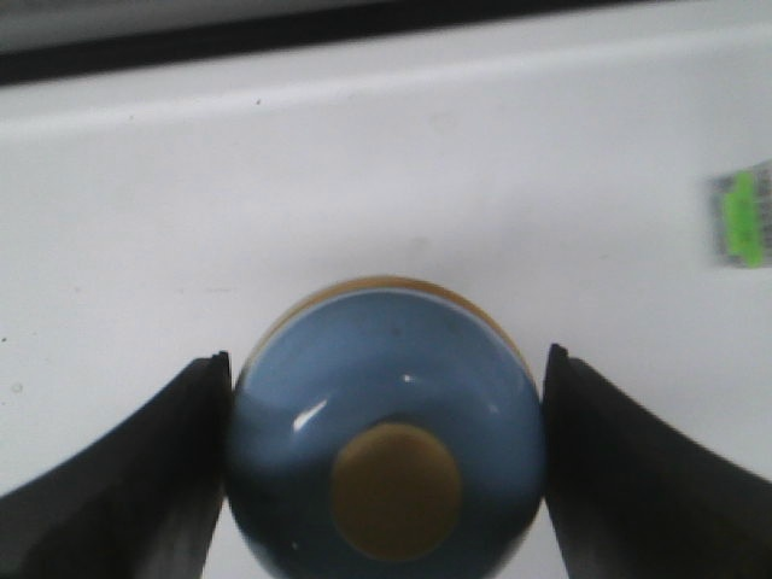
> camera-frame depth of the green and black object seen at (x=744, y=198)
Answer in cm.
The camera is separated from the green and black object seen at (x=744, y=198) by 21.8 cm.
